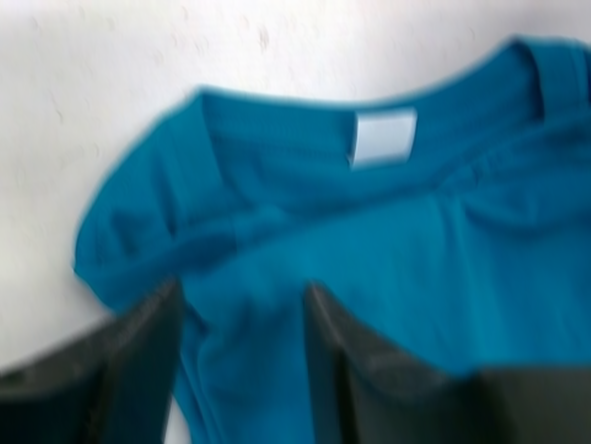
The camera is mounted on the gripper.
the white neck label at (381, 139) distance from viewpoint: 20.4cm.
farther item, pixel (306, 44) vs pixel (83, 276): Pixel (306, 44).
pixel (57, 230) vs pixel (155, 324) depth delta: 7.6cm.
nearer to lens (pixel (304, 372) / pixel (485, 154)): Pixel (304, 372).
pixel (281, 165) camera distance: 19.9cm.
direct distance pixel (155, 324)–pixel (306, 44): 14.9cm.
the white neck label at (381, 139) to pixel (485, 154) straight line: 5.0cm.
